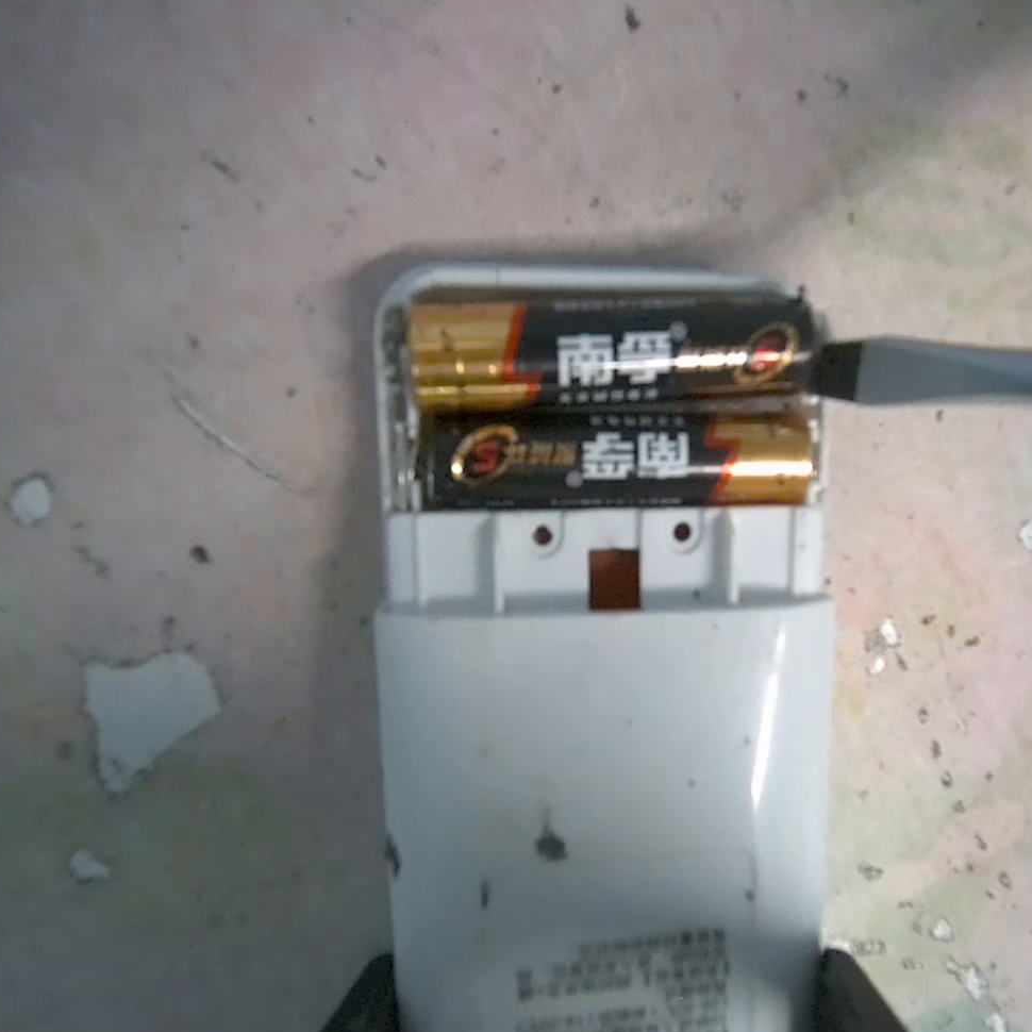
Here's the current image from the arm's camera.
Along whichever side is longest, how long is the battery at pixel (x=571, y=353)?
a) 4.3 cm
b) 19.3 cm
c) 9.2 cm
a
